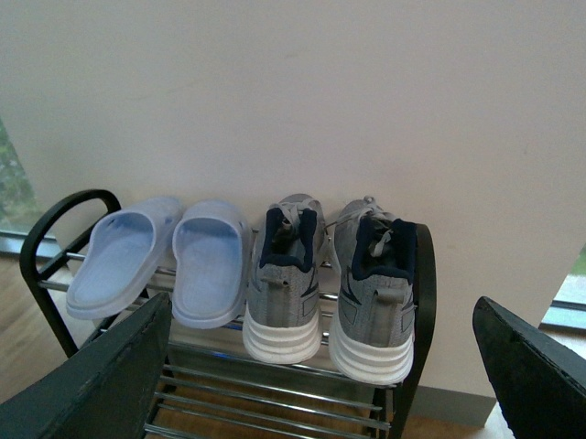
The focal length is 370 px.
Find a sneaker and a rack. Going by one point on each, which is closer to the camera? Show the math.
Sneaker: pixel (371, 331), depth ~ 33.0 cm
Rack: pixel (214, 390), depth ~ 83.0 cm
Compare the depths: 33.0 < 83.0
Answer: sneaker
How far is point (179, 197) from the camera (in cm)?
58.6
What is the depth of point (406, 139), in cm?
48.3
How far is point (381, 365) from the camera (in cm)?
33.3
